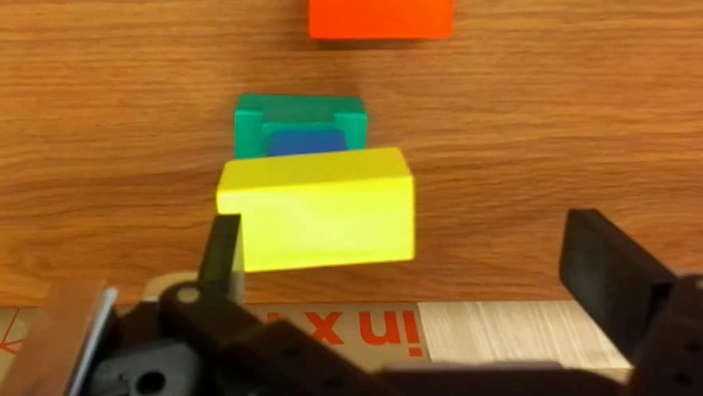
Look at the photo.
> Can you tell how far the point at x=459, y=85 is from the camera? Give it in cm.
It's 29.0 centimeters away.
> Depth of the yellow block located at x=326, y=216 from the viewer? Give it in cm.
It's about 18.3 centimeters away.
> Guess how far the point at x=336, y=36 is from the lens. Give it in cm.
About 24.8 centimeters from the camera.
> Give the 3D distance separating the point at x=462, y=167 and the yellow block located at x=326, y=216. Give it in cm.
It comes to 14.3 centimeters.
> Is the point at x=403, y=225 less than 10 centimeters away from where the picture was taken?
no
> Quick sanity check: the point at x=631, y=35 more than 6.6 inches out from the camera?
yes
